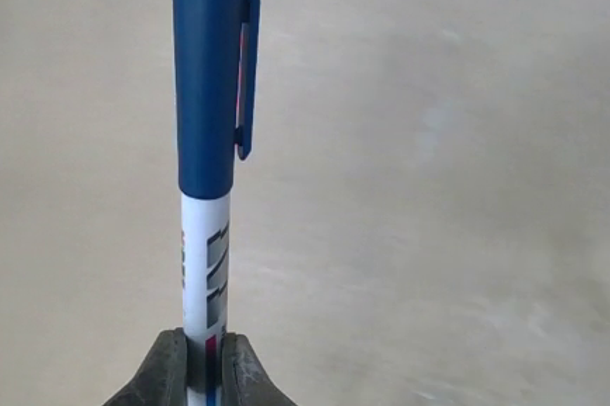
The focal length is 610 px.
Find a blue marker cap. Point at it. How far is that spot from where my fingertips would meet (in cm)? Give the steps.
Where the fingertips would meet: pixel (208, 351), depth ~ 14.8 cm
Blue marker cap: pixel (215, 2), depth ~ 9.7 cm
Forward = object depth - fingertip depth = 9.7 - 14.8 = -5.1 cm
Right of the fingertips ~ 0.2 cm
Down from the fingertips ~ -6.4 cm
Straight-line distance = sqrt(forward**2 + right**2 + down**2) = sqrt((-5.1)**2 + 0.2**2 + (-6.4)**2) = 8.2 cm
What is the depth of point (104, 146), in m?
0.30
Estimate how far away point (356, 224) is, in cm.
23.7
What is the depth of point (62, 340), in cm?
34.3
